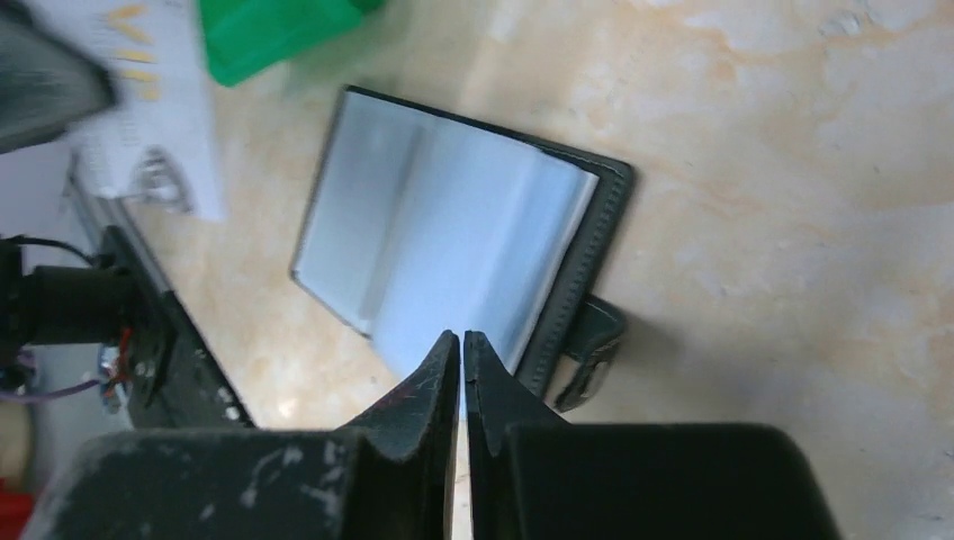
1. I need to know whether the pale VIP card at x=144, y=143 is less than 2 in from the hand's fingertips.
No
